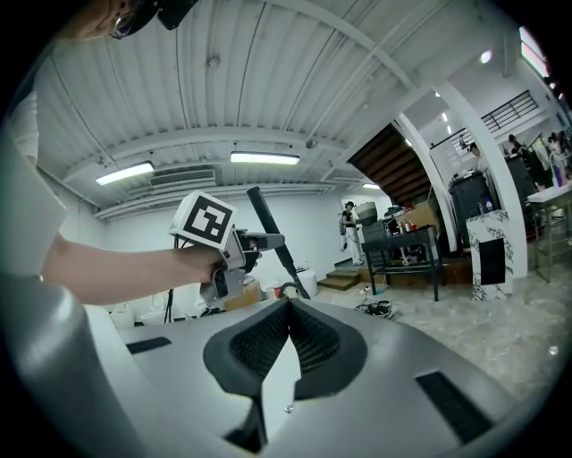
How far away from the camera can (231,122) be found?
2.072 metres

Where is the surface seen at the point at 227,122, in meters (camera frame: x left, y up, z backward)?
(1.099, 1.881, -2.047)

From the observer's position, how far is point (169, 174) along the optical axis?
244.2 centimetres

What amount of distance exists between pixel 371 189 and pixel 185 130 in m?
7.863

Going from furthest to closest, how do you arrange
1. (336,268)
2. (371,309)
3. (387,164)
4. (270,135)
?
(336,268), (387,164), (270,135), (371,309)

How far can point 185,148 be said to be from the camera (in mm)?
2211

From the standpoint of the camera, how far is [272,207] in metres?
4.237

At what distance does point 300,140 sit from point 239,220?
8.672ft

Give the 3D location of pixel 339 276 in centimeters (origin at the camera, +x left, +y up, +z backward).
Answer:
(-157.9, -158.3, -377.3)

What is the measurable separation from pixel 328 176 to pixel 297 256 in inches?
111.58

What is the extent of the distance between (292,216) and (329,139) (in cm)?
251.4

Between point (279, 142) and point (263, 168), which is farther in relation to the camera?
point (263, 168)

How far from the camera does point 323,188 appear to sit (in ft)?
15.485

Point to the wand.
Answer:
[274,241]

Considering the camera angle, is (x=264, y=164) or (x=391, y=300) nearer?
(x=391, y=300)

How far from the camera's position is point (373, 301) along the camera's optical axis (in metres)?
2.032

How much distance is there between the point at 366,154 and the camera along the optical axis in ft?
11.197

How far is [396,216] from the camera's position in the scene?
319.3 centimetres
